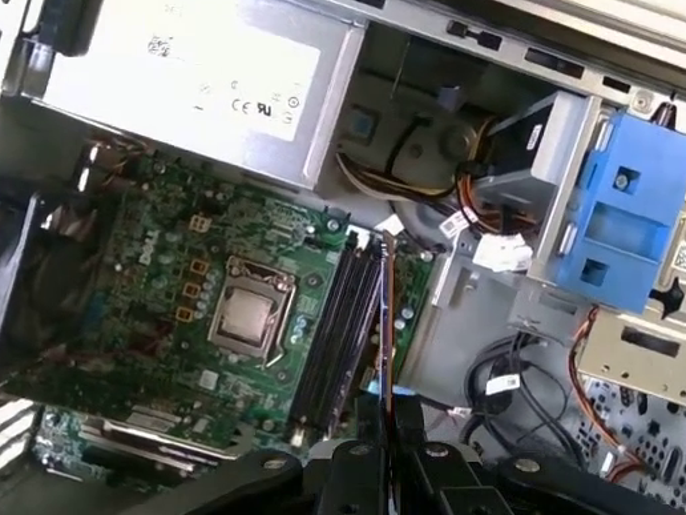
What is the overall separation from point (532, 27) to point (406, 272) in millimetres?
202

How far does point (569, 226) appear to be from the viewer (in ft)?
0.779

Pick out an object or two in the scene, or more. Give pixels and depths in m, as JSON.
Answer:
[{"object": "motherboard", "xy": [172, 261], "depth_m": 0.385}]

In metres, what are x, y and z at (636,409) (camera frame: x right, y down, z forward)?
(0.195, 0.101, 0.347)

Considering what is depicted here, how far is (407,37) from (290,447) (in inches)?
11.78

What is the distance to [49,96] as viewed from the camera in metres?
0.235

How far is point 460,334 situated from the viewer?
40.9 centimetres

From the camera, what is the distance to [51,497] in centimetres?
37.1

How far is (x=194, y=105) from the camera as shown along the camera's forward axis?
23.7 cm

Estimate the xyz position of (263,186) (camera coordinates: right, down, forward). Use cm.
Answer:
(-5.8, -5.2, 38.9)

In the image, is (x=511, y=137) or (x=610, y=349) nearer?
(x=610, y=349)

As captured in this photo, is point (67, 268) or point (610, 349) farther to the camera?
point (67, 268)

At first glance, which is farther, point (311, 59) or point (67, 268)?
point (67, 268)

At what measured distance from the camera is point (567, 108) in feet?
0.775

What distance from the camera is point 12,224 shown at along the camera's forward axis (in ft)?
0.810

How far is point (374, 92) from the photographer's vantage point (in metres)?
0.386

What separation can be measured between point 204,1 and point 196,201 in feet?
0.565

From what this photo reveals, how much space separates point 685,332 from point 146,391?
32.8cm
